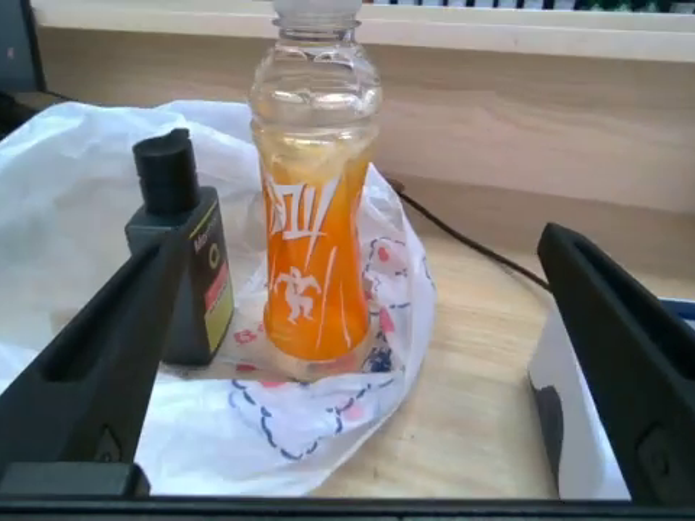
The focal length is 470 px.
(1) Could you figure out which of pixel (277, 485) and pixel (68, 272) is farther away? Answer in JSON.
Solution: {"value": "pixel (68, 272)"}
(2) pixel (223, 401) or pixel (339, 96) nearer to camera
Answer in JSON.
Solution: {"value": "pixel (339, 96)"}
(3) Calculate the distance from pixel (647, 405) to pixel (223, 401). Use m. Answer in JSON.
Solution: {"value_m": 0.194}
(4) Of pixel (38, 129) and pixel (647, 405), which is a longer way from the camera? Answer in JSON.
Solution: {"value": "pixel (38, 129)"}
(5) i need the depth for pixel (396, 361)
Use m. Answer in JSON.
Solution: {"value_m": 0.260}
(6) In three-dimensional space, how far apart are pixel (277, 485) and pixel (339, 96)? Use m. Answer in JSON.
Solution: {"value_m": 0.173}
